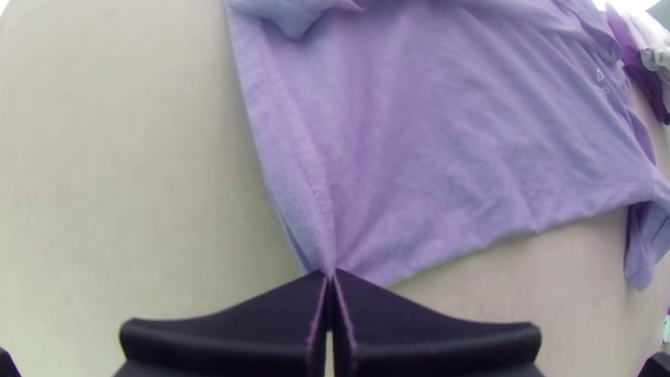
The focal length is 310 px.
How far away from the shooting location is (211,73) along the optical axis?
0.543 feet

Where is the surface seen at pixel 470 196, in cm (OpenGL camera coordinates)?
(8.5, -0.5, -18.1)

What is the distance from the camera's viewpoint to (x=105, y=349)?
4.58 inches

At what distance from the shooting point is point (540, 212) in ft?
0.64

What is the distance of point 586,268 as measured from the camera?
205 millimetres

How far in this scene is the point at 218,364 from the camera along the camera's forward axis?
3.7 cm

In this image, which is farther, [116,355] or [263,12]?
[263,12]

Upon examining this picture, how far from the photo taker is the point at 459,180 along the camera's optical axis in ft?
0.60

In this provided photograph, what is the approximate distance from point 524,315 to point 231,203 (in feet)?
0.69

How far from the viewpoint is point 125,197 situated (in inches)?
5.46

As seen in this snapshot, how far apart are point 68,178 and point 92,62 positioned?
83 millimetres

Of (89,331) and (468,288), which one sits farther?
(468,288)

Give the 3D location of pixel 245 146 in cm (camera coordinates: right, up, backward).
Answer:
(-4.9, 2.3, -16.0)

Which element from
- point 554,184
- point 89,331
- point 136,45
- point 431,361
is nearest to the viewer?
point 431,361

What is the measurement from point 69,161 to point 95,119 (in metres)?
0.03

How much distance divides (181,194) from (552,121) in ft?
0.94

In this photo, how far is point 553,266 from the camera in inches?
7.63

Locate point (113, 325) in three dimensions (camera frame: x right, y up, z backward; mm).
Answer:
(-120, -74, -121)

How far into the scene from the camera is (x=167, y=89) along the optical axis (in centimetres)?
15.7

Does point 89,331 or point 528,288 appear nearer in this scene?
point 89,331

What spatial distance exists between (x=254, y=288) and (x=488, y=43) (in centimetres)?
25.4

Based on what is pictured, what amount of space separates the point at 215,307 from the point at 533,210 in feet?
0.72

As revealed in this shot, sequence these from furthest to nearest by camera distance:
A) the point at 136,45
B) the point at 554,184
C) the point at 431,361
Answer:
1. the point at 554,184
2. the point at 136,45
3. the point at 431,361
